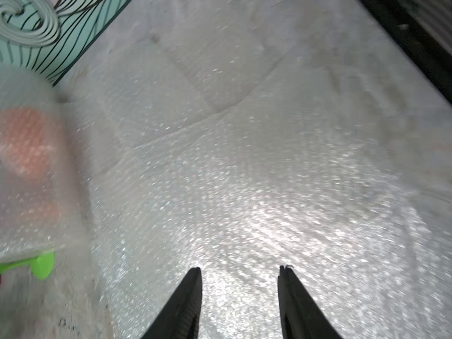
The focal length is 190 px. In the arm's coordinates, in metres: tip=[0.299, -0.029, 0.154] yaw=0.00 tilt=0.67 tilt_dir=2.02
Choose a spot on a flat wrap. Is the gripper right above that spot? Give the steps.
Flat wrap: pixel (253, 178)
Where the gripper would land: (274, 231)
Offset right in the picture ≈ -0.025 m
Offset up in the picture ≈ 0.061 m
Picture right, in the arm's axes = (cos(yaw), sin(yaw)) = (cos(0.00), sin(0.00)) = (1.000, 0.000)
Picture up, in the arm's axes = (-sin(yaw), cos(yaw)) = (0.000, 1.000)
Move = offset right × picture right + offset up × picture up = -0.025 × (1.000, 0.000) + 0.061 × (0.000, 1.000) = (-0.025, 0.061) m
New position = tip + move = (0.299, -0.029) + (-0.025, 0.061) = (0.274, 0.032) m
Length of the move = √((-0.025)² + 0.061²) = 0.066 m
Lined up (within 0.02 m)? 0.066 ≥ 0.02, so no
